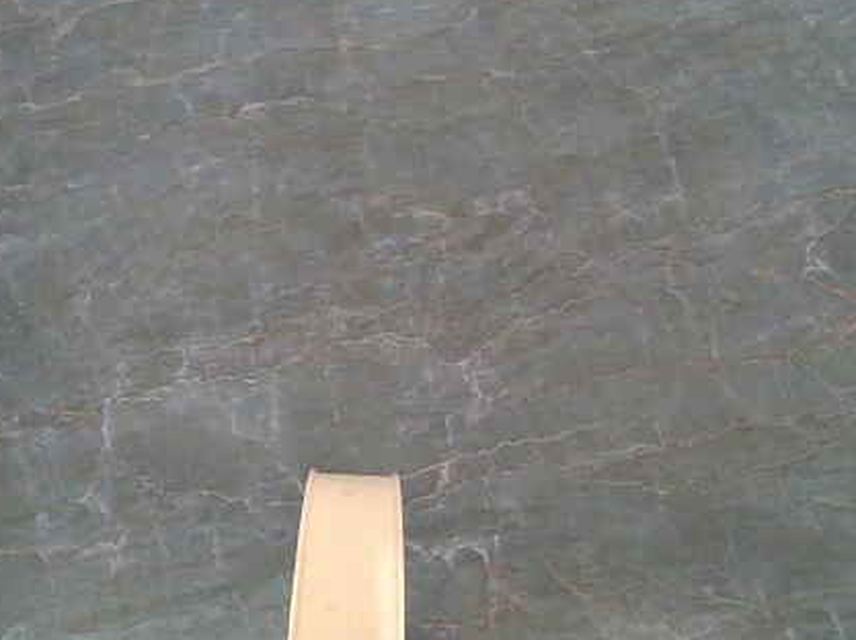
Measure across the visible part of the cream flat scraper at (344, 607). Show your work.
Actual span ≈ 2.4 cm
Edge pixels: (292, 603), (402, 613)
Apparent span = √((402 − 292)² + (613 − 603)²) = 110 px
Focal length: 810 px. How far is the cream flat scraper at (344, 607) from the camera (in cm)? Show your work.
Distance from the camera = focal length × actual span ÷ apparent span = 810 × 2.4 ÷ 110 = 17.7 cm
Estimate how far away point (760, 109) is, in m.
0.353
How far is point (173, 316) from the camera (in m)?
0.345
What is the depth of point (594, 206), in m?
0.341
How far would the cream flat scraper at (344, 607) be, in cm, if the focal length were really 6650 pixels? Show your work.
Distance from the camera = focal length × actual span ÷ apparent span = 6650 × 2.4 ÷ 110 = 145.1 cm
